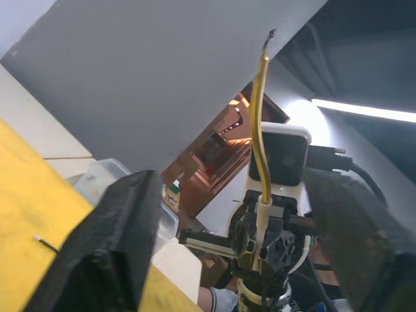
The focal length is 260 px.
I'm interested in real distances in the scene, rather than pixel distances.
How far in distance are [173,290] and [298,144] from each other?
346mm

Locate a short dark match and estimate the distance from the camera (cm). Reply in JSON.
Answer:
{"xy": [46, 243], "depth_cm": 27.3}

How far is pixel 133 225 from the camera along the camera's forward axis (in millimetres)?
65

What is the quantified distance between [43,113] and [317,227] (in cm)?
70.8

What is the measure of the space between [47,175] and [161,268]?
256 mm

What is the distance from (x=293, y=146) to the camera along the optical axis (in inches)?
7.21

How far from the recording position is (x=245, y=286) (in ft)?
0.591

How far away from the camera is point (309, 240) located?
0.575 feet

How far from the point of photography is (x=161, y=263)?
49.0cm

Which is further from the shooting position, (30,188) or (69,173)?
(69,173)

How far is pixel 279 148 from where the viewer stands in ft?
0.614

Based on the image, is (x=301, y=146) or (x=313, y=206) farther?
(x=301, y=146)

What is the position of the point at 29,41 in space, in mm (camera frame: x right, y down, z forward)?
(-503, -313, 715)

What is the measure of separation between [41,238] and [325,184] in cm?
30.0

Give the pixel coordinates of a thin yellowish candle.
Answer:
(258,130)

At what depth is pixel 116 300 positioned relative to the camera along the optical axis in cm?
6.4

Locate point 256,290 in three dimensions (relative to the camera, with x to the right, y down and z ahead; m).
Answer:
(0.034, 0.096, 0.176)

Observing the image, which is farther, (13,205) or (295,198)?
(13,205)

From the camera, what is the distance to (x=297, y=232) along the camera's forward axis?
0.543 feet
